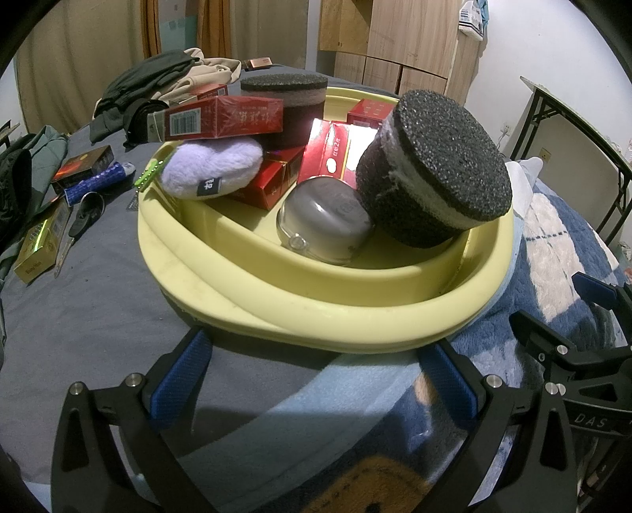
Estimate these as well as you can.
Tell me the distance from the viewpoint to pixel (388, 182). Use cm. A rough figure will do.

8

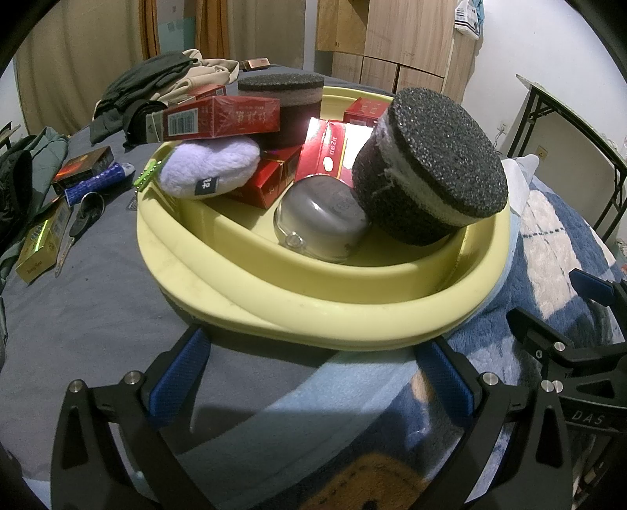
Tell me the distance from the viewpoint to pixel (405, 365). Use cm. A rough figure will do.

9

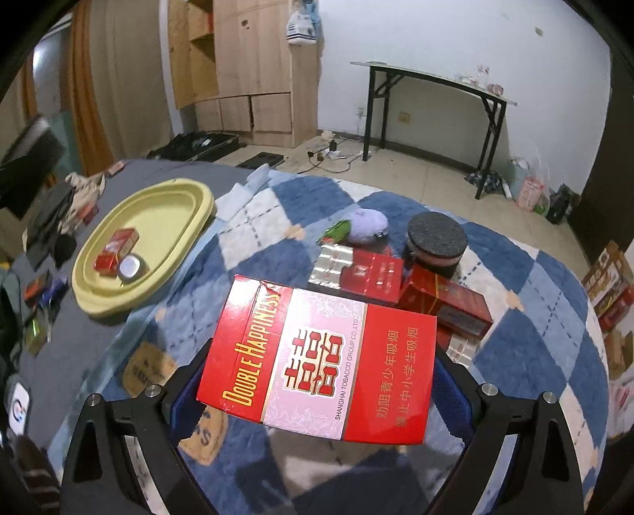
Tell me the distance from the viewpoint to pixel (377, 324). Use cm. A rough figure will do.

9

